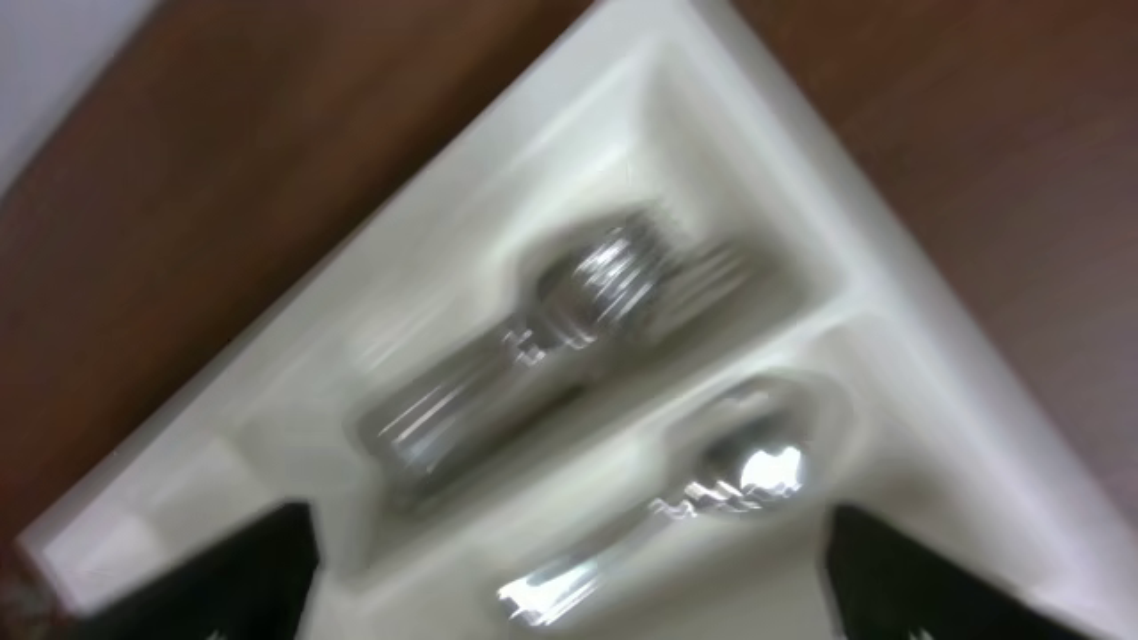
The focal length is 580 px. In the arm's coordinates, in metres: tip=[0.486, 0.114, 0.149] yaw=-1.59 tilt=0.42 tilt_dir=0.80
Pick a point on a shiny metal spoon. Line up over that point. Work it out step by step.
Shiny metal spoon: at (749, 468)
Going straight down, the gripper lands at: (674, 358)
Error right in the image ≈ 0.030 m
Error up in the image ≈ -0.047 m
Image right, in the arm's axes = (cos(yaw), sin(yaw)) = (cos(-1.59), sin(-1.59)) = (-0.019, -1.000)
Image up, in the arm's axes = (-sin(yaw), cos(yaw)) = (1.000, -0.019)
Move = error right × image right + error up × image up = 0.030 × (-0.019, -1.000) + (-0.047) × (1.000, -0.019) = (-0.048, -0.029) m
New position = tip + move = (0.486, 0.114) + (-0.048, -0.029) = (0.438, 0.085) m
Length of the move = √((-0.048)² + (-0.029)²) = 0.056 m
Lined up before the move (within 0.02 m)? 0.056 ≥ 0.02, so no
